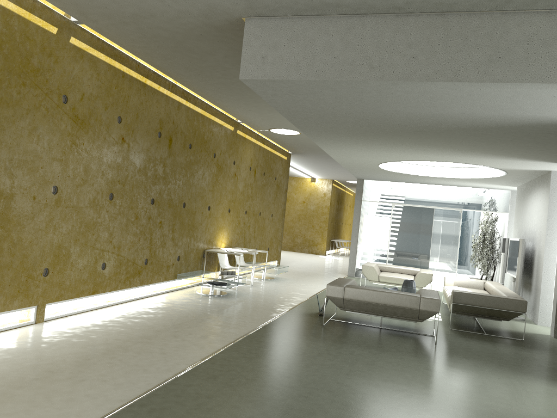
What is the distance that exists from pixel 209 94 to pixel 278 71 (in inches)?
140

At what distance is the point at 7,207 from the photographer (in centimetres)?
468

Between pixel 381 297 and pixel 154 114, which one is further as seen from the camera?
pixel 154 114

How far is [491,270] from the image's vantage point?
14.1 metres

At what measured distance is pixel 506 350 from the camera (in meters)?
6.20

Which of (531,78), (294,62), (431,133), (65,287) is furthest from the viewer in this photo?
(431,133)

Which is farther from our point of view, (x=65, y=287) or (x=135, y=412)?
(x=65, y=287)

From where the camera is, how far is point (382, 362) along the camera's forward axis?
5055mm

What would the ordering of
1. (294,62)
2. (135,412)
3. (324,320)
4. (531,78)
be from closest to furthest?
(135,412)
(531,78)
(294,62)
(324,320)

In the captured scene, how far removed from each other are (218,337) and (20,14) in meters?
3.83

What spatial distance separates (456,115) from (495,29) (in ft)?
4.31

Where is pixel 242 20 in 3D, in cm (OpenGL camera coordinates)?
(-35, 186, -477)

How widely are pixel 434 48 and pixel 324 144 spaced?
396 centimetres

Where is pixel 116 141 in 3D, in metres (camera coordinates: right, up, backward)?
(-2.09, 0.87, -6.22)

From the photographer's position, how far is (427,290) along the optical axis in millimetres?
6862

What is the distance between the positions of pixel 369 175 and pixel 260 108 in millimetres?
4556

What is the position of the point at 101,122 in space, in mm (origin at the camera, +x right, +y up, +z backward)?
(-2166, 1061, -5901)

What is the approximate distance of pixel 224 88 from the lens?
7.44 metres

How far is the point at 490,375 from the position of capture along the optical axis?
496cm

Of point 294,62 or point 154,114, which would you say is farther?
point 154,114

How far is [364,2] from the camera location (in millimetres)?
4129

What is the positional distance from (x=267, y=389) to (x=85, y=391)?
4.53 ft

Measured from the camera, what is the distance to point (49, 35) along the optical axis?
4.99m
